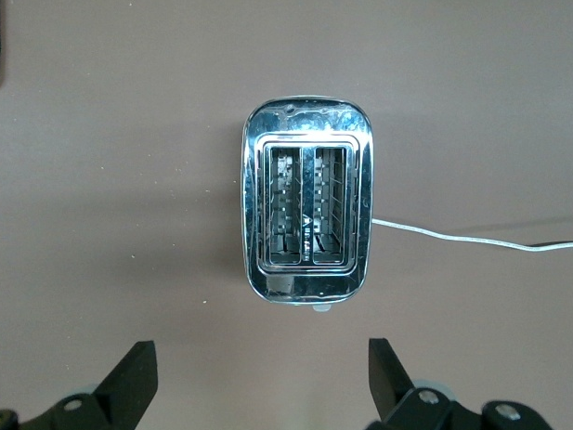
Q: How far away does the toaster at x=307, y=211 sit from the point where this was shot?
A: roughly 42.5 cm
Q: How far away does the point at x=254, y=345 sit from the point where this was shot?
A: roughly 64.7 cm
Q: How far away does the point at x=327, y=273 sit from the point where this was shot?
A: roughly 43.8 cm
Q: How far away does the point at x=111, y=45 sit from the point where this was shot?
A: roughly 55.5 cm
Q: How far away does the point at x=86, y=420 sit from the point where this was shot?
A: roughly 10.0 cm
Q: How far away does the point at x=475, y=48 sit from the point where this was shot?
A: roughly 56.4 cm
